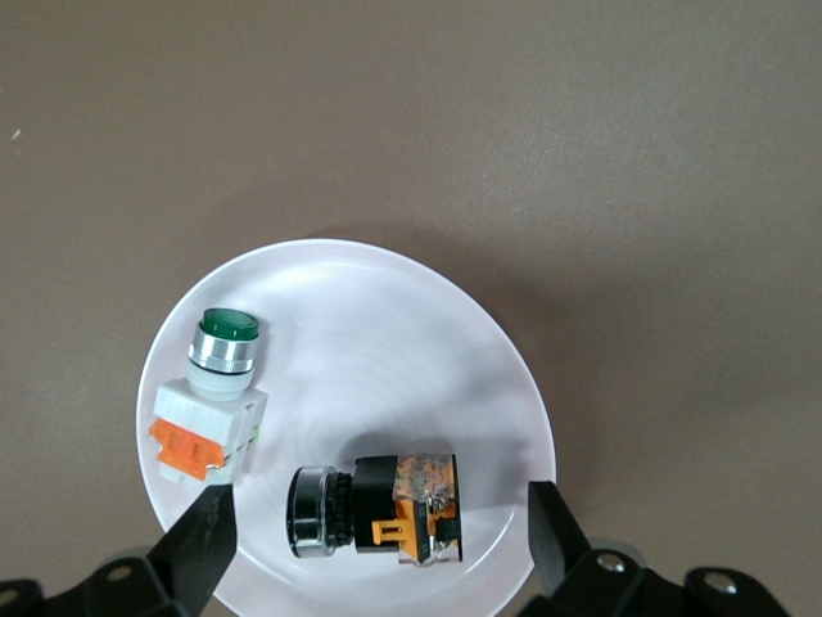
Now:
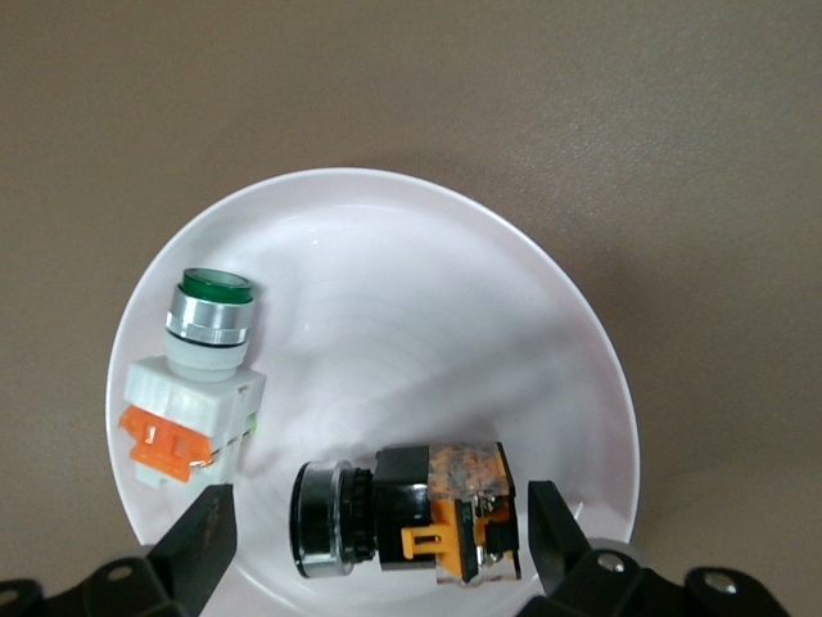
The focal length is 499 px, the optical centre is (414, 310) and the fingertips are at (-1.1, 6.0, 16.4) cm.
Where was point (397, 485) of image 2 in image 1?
[370, 487]
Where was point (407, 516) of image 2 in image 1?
[377, 512]
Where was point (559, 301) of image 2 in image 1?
[499, 348]
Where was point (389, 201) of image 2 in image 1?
[369, 263]
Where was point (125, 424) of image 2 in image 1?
[154, 433]
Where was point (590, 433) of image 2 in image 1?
[521, 450]
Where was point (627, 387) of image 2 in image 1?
[547, 417]
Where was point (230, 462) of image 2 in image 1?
[238, 464]
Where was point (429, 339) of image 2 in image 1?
[400, 371]
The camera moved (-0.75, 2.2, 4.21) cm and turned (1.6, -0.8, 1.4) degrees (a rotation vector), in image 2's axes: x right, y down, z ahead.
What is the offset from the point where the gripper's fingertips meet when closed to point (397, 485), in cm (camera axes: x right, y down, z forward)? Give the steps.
Same point in image 1: (370, 487)
Lens distortion: small
With the camera's turn undone = (370, 487) rotated by (-1.6, 0.8, -1.4) degrees = (381, 504)
Shift in y = 504 - 485 = 19 px
Pixels from centre = 504 - 310 = 194 px
Depth = (focal length * move down - pixels from centre * move ahead) / shift = (499 * 2.2 - 194 * 4.21) / 19 = (1097.8 - 816.74) / 19 = 281.06 / 19 = 14.8 cm
Right of the camera = (x - centre x) * depth / focal length = (397 - 414) * 14.8 / 499 = -0.5 cm
Down from the camera = (y - centre y) * depth / focal length = (485 - 310) * 14.8 / 499 = 5.2 cm
From the fingertips = (right, down, depth) - fingertips = (-0.5, 5.2, 14.8) - (-1.1, 6.0, 16.4) = (0.6, -0.8, -1.6) cm
Would the fingertips close on that exact spot? yes
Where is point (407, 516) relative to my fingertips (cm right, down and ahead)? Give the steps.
Same point in image 1: (377, 512)
Lens distortion: small
With the camera's turn undone = (377, 512) rotated by (-1.6, 0.8, -1.4) degrees = (389, 529)
Shift in x = 389 - 407 = -18 px
Pixels from centre = 389 - 414 = -25 px
Depth = (focal length * move right - pixels from centre * move ahead) / shift = (499 * (-0.75) - (-25) * 4.21) / (-18) = (-374.25 - (-105.25)) / (-18) = -269 / (-18) = 14.9 cm
Right of the camera = (x - centre x) * depth / focal length = (407 - 414) * 14.9 / 499 = -0.2 cm
Down from the camera = (y - centre y) * depth / focal length = (516 - 310) * 14.9 / 499 = 6.2 cm
From the fingertips = (right, down, depth) - fingertips = (-0.2, 6.2, 14.9) - (-1.1, 6.0, 16.4) = (0.9, 0.2, -1.5) cm
Would the fingertips close on that exact spot? yes
